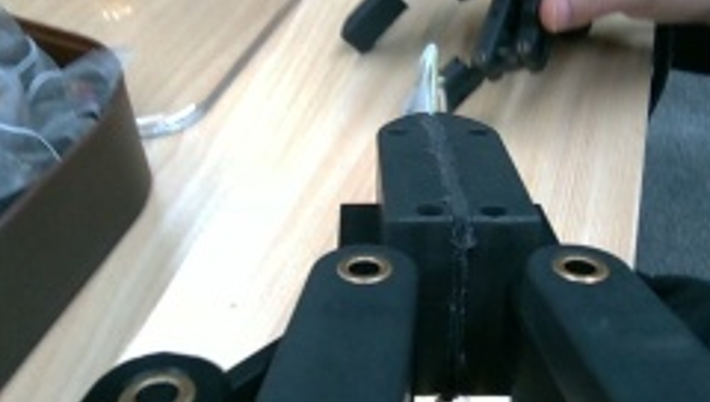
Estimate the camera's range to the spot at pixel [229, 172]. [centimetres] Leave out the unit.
32.2
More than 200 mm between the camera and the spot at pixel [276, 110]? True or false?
True
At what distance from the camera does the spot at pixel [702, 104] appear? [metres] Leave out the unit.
1.323
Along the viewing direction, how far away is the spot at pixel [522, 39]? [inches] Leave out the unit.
12.1
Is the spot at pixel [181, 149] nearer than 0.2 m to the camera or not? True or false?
False
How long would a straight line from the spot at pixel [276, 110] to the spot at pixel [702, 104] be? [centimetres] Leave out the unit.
125.6
